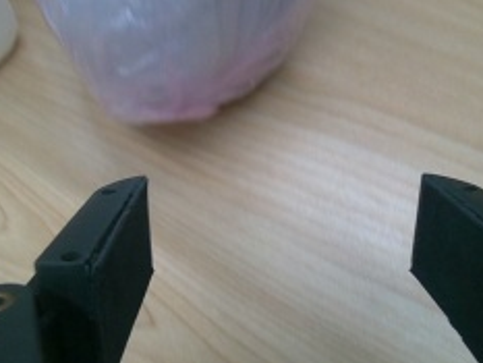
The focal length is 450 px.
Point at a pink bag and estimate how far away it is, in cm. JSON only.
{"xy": [175, 7], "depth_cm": 14.7}
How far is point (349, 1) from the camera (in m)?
0.243
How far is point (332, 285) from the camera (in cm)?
16.8
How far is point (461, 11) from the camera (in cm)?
23.5
